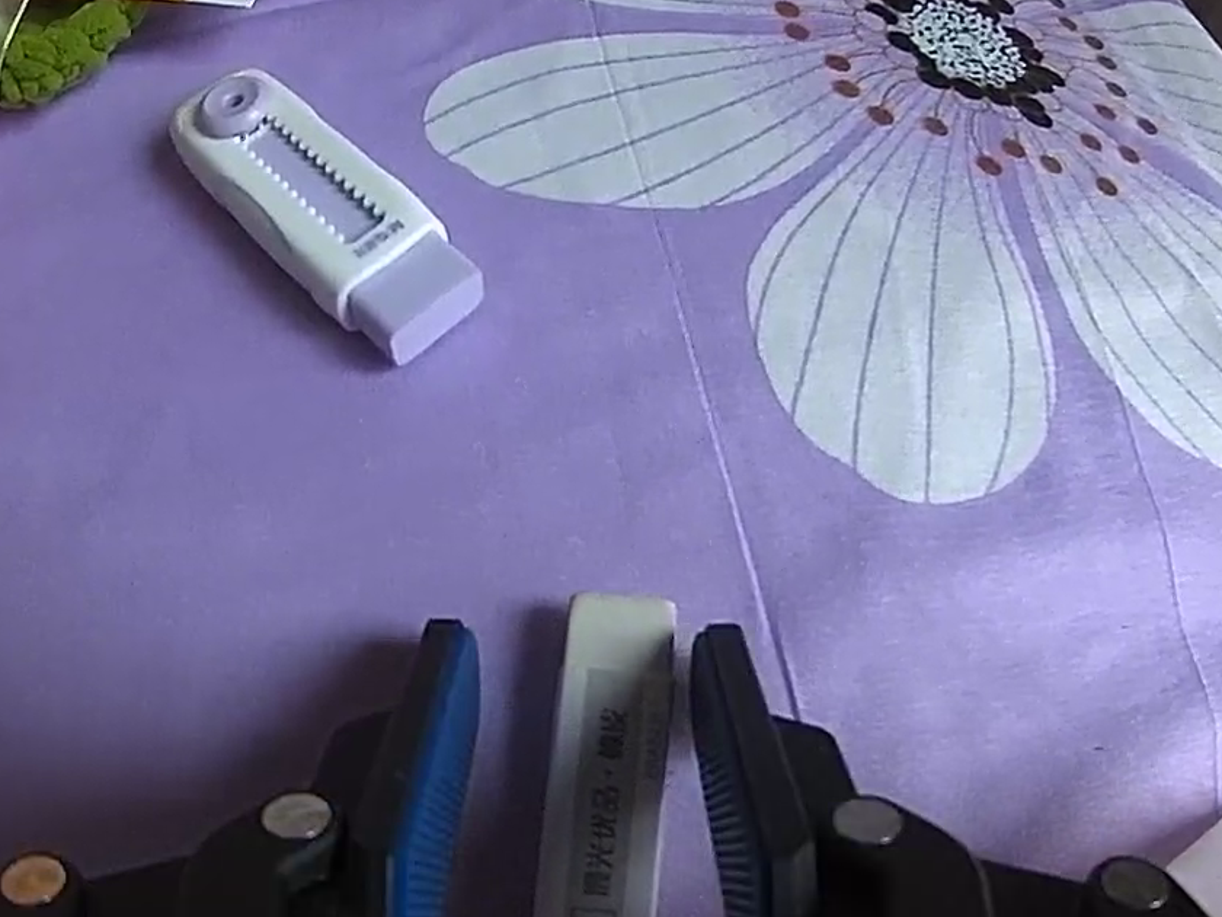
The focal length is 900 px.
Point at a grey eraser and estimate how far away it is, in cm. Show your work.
Position in the image: (429, 286)
Endpoints: (367, 336), (466, 258)
Span in pixels = sqrt((466 - 367)^2 + (336 - 258)^2) = 126 px
Actual span ≈ 2.1 cm
Depth = focal length * actual span / span in pixels = 900 * 2.1 / 126 = 15.0 cm
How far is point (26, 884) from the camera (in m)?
0.063
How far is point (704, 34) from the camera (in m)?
0.190
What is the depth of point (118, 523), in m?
0.132
